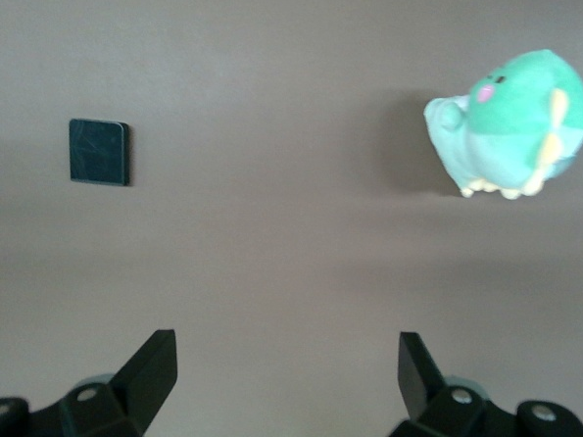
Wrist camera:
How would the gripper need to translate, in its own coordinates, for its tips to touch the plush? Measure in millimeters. Right by 185 millimeters, up by 98 millimeters and forward by 189 millimeters.
